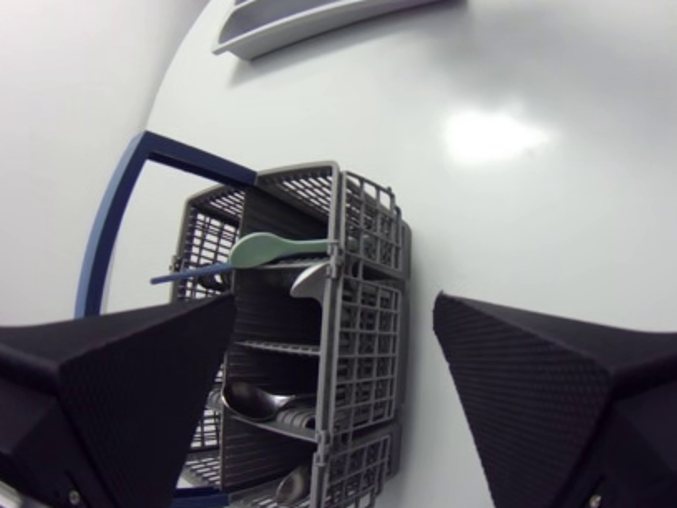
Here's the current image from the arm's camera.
1. Give me the range from the camera to the point at (24, 75). A rough figure will do. Use a full sentence.
The camera sees the point at (24, 75) at a depth of 436 mm.
2. What's the camera's distance to the point at (296, 193)? A rough figure will do. Use a full sentence.
In this image, the depth of the point at (296, 193) is roughly 262 mm.
3. Depth to the point at (530, 120), please. A rough figure will do. Use a full sentence.
The point at (530, 120) is at a depth of 266 mm.
4. How far back from the lens is the point at (518, 276)? A rough figure will do. Use a full sentence.
The range from the camera to the point at (518, 276) is 252 mm.
